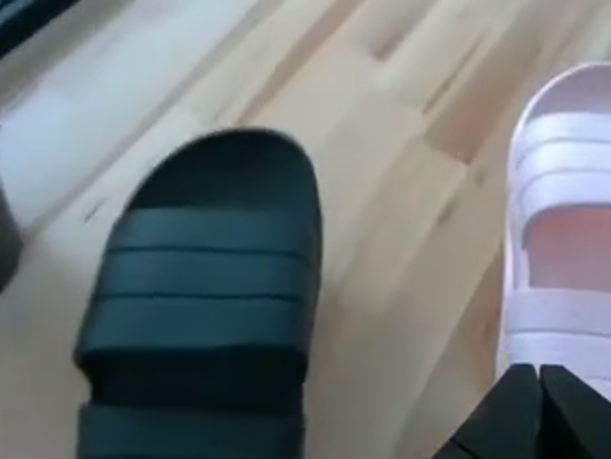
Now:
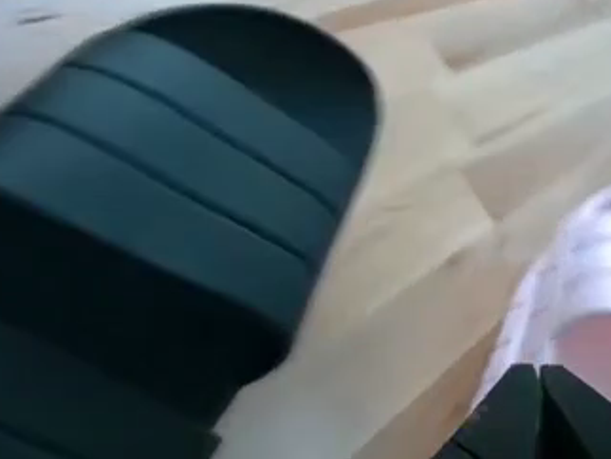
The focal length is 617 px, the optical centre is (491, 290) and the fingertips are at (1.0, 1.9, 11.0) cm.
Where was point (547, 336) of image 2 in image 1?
[519, 247]
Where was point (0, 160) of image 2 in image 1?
[103, 330]
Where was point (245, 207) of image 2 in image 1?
[244, 287]
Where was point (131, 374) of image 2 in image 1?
[233, 407]
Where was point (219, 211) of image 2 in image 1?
[231, 297]
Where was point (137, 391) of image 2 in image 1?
[242, 414]
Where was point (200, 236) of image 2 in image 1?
[225, 318]
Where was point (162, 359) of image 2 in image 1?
[243, 392]
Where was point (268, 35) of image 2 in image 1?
[215, 154]
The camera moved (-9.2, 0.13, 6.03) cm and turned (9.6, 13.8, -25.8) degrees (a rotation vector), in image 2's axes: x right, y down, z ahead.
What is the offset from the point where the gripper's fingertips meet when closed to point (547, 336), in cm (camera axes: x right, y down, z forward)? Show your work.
In image 1: (519, 247)
Lens distortion: small
With the camera's turn undone = (519, 247) rotated by (-9.6, -13.8, 25.8) degrees = (366, 331)
Disparity in x = 366 − 547 = -181 px
Pixels from centre = 366 − 491 = -125 px
Depth = (focal length × move right − pixels from centre × move ahead) / disparity = (617 × (-9.2) − (-125) × 6.03) / (-181) = (-5676.4 − (-753.75)) / (-181) = -4922.65 / (-181) = 27.2 cm
Right of the camera = (x − centre x) × depth / focal length = (547 − 491) × 27.2 / 617 = 2.5 cm
Down from the camera = (y − centre y) × depth / focal length = (336 − 290) × 27.2 / 617 = 2.0 cm
From the fingertips = (right, down, depth) − fingertips = (2.5, 2.0, 27.2) − (1.0, 1.9, 11.0) = (1.5, 0.1, 16.2) cm
Would the fingertips close on that exact spot? no
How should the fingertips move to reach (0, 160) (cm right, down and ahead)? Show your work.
In image 1: (103, 330)
Lens distortion: small
With the camera's turn undone = (103, 330) rotated by (-9.6, -13.8, 25.8) degrees = (-140, 202)
Disparity in x = -140 − 0 = -140 px
Pixels from centre = -140 − 491 = -631 px
Depth = (focal length × move right − pixels from centre × move ahead) / disparity = (617 × (-9.2) − (-631) × 6.03) / (-140) = (-5676.4 − (-3804.93)) / (-140) = -1871.47 / (-140) = 13.4 cm
Right of the camera ≈ -10.8 cm
Down from the camera ≈ -2.9 cm
From the fingertips = (right, down, depth) − fingertips = (-10.8, -2.9, 13.4) − (1.0, 1.9, 11.0) = (-11.8, -4.8, 2.4) cm
Would the fingertips close on that exact spot? no
